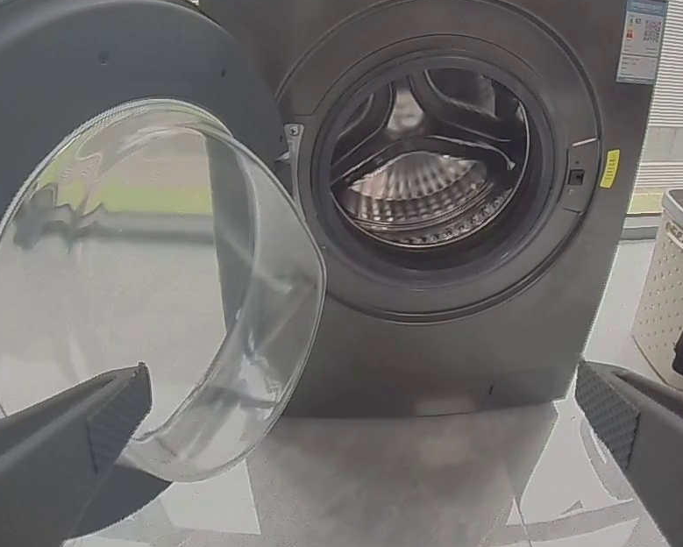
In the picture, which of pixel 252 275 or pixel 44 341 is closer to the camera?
pixel 44 341

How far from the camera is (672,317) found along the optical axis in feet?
2.653

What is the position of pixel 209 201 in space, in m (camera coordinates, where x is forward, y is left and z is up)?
(0.388, 0.116, 0.060)

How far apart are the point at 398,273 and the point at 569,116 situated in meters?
0.317

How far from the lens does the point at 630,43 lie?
0.461 m

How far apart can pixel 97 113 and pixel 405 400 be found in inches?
26.54

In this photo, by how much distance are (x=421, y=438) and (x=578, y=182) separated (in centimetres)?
49.9

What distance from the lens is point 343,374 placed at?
0.754 m

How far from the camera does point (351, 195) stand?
2.862ft

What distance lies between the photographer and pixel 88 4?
0.726ft

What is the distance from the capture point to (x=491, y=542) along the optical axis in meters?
0.639

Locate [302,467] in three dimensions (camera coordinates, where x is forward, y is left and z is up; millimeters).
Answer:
(751, 62, -321)

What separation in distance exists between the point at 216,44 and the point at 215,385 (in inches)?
12.96

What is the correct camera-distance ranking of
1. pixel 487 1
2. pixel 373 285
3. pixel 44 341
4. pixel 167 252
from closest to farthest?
pixel 44 341
pixel 167 252
pixel 487 1
pixel 373 285

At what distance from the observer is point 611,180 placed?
22.46 inches

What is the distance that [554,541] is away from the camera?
0.628 meters

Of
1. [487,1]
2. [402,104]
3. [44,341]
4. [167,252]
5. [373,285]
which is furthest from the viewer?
[402,104]

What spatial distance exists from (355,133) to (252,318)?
445 millimetres

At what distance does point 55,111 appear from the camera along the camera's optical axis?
0.230m

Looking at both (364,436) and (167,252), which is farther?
(364,436)

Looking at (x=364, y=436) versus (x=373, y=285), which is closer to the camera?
(x=373, y=285)

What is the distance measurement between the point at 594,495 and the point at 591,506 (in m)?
0.021

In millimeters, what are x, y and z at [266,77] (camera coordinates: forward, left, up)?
(487, 89, 222)
